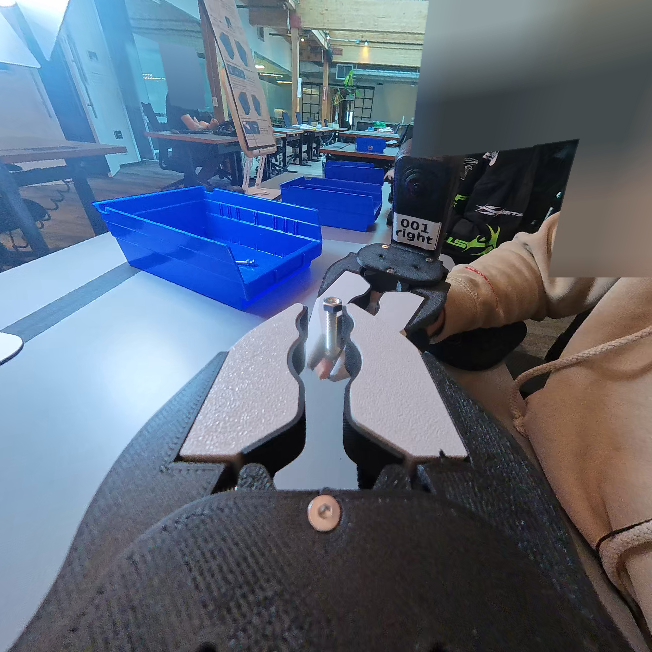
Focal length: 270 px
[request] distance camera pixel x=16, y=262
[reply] 167.0 centimeters
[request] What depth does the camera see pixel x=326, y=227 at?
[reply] 83.5 centimeters
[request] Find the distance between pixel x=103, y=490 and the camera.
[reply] 5.6 centimeters
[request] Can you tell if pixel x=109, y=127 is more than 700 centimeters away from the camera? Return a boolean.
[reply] False
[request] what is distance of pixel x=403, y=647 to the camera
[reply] 3.6 centimeters
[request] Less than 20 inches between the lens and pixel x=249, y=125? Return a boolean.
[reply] False
